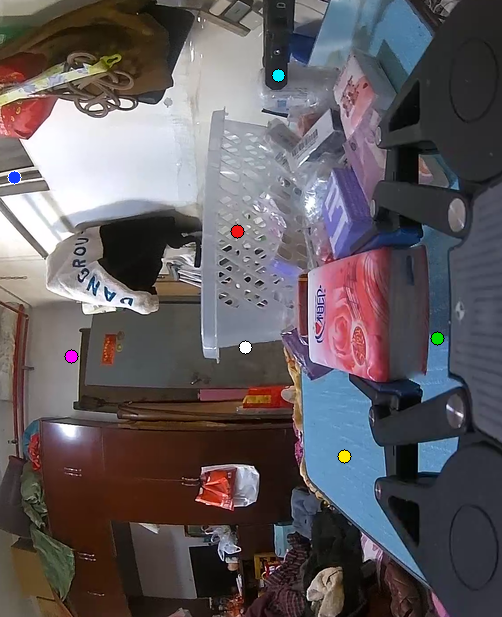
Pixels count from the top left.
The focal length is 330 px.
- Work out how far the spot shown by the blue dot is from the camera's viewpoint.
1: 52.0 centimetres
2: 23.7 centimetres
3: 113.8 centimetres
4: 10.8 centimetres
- 3
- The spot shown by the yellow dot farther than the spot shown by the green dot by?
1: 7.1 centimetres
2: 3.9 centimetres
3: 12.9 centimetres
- 3
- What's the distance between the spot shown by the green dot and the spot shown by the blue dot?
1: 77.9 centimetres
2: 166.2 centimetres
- 2
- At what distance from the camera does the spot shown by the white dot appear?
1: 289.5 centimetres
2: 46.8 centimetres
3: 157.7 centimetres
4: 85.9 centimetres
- 1
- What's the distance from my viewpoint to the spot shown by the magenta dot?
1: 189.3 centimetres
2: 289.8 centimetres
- 2
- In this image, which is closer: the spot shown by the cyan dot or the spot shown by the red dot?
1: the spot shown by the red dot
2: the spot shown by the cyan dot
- 2
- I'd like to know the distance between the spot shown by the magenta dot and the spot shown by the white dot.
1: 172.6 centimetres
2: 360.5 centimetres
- 1
